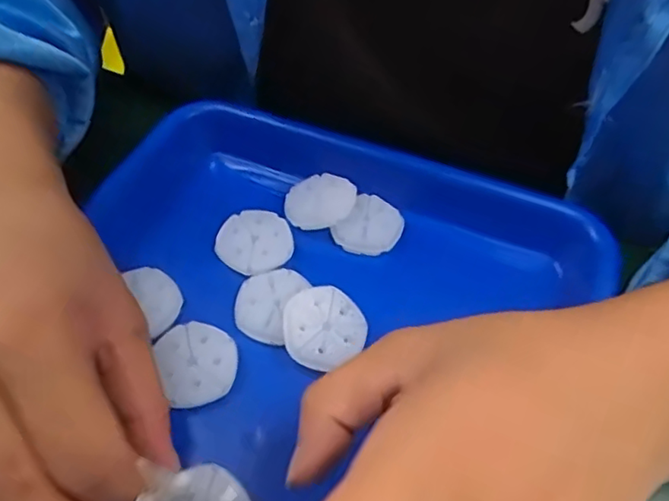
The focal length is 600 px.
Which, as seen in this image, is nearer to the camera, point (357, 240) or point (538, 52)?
point (538, 52)

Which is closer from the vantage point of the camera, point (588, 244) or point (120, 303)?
point (120, 303)

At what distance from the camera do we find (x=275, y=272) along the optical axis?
0.954 feet

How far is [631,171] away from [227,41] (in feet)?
0.728

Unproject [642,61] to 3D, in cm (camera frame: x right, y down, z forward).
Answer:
(11.6, -7.2, 23.1)

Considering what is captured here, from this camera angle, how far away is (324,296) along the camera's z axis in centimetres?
27.5

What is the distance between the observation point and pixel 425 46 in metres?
0.294

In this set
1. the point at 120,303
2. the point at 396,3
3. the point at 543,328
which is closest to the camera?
the point at 543,328

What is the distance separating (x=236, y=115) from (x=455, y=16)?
134 millimetres

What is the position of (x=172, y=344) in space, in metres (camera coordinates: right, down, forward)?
(-0.073, 0.042, 0.267)

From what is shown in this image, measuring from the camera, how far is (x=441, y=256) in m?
0.321

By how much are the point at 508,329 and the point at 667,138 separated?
0.132 metres

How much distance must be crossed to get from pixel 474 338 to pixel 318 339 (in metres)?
0.085

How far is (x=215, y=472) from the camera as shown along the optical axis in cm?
22.6

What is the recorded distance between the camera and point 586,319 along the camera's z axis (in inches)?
8.14

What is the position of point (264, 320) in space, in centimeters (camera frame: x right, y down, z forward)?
(-3.3, 3.3, 27.7)

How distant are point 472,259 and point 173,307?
15.4 cm

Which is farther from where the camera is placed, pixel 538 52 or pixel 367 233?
pixel 367 233

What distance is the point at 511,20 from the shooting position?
0.270 metres

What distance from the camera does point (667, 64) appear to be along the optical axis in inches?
9.46

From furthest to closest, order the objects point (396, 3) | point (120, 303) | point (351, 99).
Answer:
point (351, 99) > point (396, 3) > point (120, 303)

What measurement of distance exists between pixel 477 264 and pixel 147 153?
185 mm

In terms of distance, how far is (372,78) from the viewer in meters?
0.319
